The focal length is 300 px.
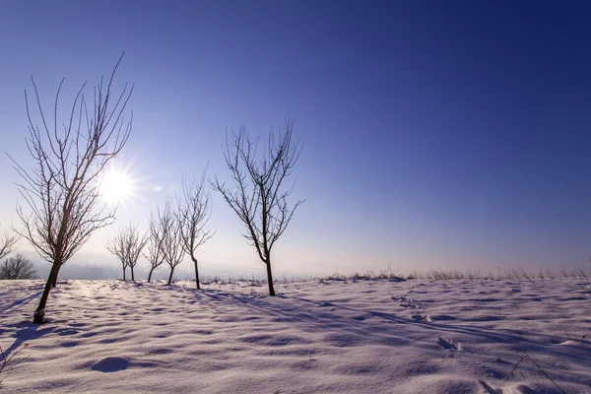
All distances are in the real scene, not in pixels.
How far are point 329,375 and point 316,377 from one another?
10 centimetres

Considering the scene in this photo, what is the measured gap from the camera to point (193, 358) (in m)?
2.67

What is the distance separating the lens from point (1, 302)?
6402 millimetres

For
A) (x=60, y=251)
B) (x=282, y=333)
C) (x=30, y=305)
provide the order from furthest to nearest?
(x=30, y=305) → (x=60, y=251) → (x=282, y=333)

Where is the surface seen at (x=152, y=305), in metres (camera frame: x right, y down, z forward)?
(-2.92, 2.22, 6.10)

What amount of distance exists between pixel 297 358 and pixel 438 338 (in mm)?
1548

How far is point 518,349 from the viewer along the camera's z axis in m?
2.79

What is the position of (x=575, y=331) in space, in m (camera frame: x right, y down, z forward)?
(3.07, 1.47, 3.28)

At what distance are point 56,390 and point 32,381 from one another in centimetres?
31

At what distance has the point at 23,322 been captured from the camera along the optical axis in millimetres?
4488

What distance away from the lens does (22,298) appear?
276 inches

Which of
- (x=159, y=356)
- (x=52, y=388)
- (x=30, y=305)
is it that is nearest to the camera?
(x=52, y=388)

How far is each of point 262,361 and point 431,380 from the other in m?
1.33

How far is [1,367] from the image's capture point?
2.39 m

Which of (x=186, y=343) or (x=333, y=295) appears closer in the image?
(x=186, y=343)

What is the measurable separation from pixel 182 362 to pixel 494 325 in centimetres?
349

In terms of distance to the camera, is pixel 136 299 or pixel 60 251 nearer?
pixel 60 251

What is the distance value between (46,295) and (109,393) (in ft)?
13.3

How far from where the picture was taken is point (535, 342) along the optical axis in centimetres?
297

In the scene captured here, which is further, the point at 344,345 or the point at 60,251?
the point at 60,251

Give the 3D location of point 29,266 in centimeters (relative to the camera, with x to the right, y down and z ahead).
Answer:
(-2398, 625, 2695)

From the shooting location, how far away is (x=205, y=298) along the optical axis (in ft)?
24.0

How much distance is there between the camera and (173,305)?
6.12 metres
